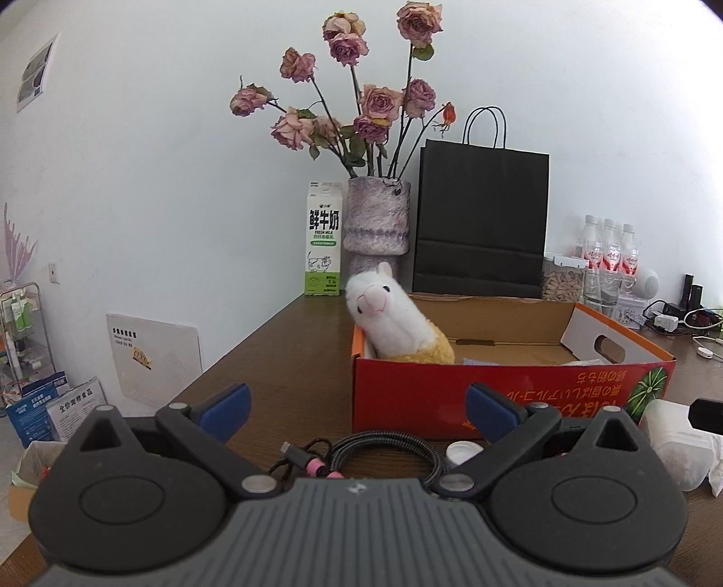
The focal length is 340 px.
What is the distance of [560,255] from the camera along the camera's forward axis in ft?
2.086

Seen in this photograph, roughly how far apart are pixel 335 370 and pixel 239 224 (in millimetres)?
567

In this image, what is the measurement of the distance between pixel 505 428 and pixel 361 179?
1.907 ft

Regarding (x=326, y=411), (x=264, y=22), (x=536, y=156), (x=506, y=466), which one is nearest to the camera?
(x=506, y=466)

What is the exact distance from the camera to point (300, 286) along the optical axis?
0.805m

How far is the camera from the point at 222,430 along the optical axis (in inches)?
4.23

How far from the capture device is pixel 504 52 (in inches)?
23.01

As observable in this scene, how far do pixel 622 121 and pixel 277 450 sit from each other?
3.255ft

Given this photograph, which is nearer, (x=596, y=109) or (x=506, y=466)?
(x=506, y=466)

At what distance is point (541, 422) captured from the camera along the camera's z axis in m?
0.082

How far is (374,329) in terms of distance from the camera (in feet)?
0.897

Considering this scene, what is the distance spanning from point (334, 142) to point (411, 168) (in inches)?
7.11

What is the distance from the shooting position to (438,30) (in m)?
0.376

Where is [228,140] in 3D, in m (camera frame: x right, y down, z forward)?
(-0.330, -0.412, 0.743)

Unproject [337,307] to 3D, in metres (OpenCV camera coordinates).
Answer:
(-0.039, 0.010, 0.616)

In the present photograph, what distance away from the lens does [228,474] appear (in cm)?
6.1

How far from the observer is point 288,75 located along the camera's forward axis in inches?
19.89

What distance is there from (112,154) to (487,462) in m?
1.217

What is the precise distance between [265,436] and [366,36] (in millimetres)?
842

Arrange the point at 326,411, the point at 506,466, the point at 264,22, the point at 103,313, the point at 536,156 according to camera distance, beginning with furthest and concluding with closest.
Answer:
the point at 103,313 → the point at 264,22 → the point at 536,156 → the point at 326,411 → the point at 506,466

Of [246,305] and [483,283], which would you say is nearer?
[483,283]

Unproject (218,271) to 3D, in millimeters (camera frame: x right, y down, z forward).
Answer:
(-368, -80, 831)

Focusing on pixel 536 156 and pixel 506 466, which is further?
pixel 536 156
